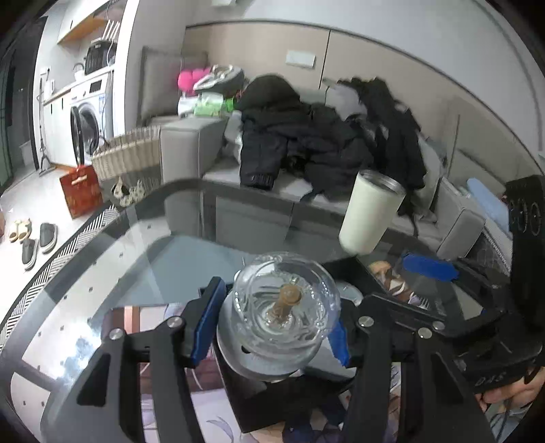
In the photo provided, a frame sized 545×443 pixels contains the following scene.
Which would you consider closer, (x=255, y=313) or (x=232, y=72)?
(x=255, y=313)

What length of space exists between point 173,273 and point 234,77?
1.114 metres

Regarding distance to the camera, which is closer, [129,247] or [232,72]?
[129,247]

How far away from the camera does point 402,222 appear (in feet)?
2.177

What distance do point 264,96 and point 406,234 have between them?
2.676 ft

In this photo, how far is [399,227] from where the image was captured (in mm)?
629

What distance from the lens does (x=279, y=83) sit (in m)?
0.805

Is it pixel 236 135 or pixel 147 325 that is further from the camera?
pixel 236 135

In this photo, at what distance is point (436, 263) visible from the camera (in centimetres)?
14.3

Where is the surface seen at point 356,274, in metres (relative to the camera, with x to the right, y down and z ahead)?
(0.097, 0.054, 0.218)

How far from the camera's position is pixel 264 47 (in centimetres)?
95.7

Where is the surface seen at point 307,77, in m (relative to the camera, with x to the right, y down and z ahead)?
(0.222, -0.903, 1.014)

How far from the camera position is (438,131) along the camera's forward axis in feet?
3.065

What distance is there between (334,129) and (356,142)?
121 millimetres

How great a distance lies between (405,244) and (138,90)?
145.0 cm

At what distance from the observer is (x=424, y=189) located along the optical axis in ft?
2.196

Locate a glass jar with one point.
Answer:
(283, 307)

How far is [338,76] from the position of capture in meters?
0.963
